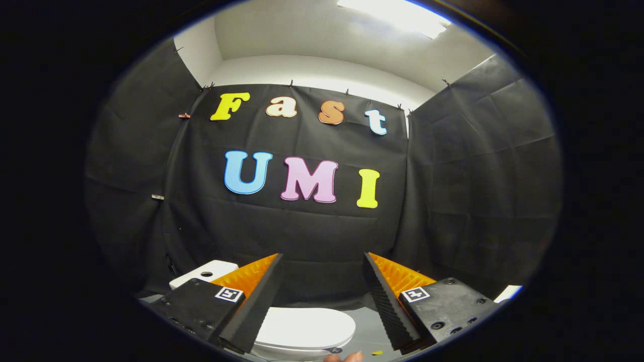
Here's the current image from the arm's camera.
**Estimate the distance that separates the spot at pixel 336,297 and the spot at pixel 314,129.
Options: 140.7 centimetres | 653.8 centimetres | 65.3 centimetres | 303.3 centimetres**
140.7 centimetres

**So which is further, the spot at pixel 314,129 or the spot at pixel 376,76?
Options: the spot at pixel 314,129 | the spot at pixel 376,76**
the spot at pixel 376,76

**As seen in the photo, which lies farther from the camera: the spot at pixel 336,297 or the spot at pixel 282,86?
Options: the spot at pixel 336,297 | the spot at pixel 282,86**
the spot at pixel 282,86

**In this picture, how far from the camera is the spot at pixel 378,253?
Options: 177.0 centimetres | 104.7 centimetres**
104.7 centimetres

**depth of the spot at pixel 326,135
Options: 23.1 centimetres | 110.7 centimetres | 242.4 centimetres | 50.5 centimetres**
110.7 centimetres

